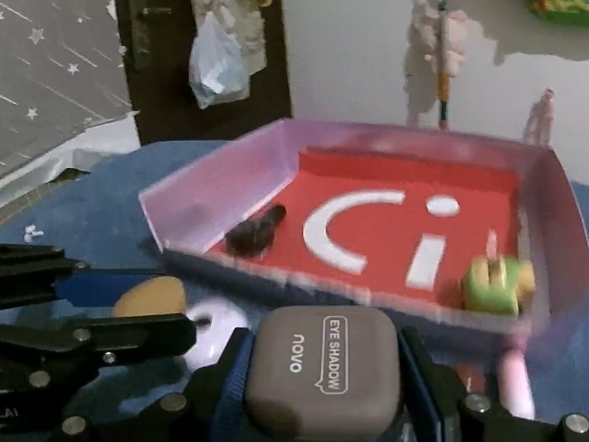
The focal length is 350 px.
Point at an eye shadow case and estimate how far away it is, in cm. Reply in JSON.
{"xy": [323, 373], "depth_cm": 9.7}
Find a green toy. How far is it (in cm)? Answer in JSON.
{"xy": [496, 287], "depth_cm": 19.2}
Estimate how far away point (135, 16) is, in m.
0.710
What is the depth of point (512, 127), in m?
1.120
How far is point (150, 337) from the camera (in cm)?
11.7
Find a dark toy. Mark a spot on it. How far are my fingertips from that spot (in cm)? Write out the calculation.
Where the fingertips would meet: pixel (326, 343), depth ≈ 12.9 cm
Dark toy: pixel (257, 232), depth ≈ 28.2 cm
Ahead = object depth - fingertip depth = 28.2 - 12.9 = 15.3 cm
Right of the fingertips ≈ -5.5 cm
Down from the fingertips ≈ -4.7 cm
Distance = √(ahead² + right² + down²) = √(15.3² + (-5.5)² + (-4.7)²) = 16.9 cm
